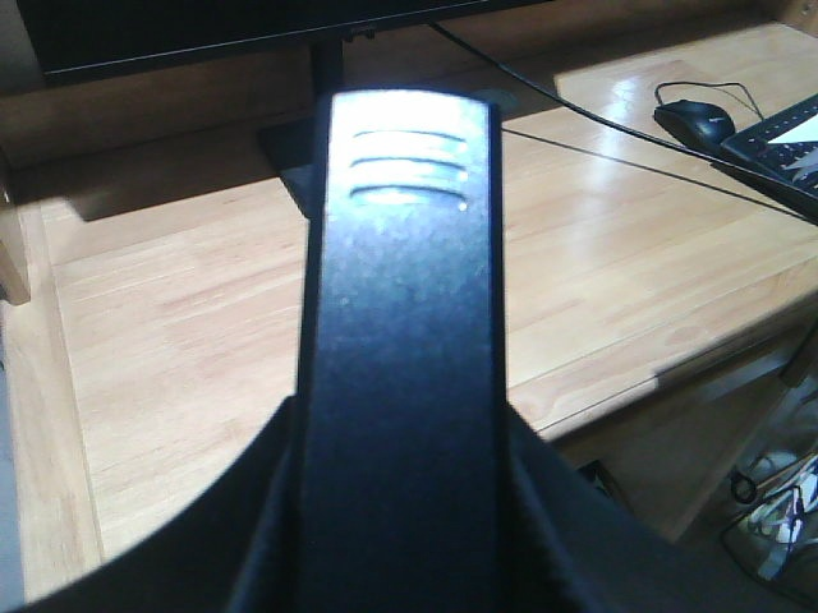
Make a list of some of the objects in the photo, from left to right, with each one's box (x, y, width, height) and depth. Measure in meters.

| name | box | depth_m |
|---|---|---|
| black computer mouse | [653, 100, 83, 56] | 0.733 |
| black keyboard | [721, 95, 97, 126] | 0.687 |

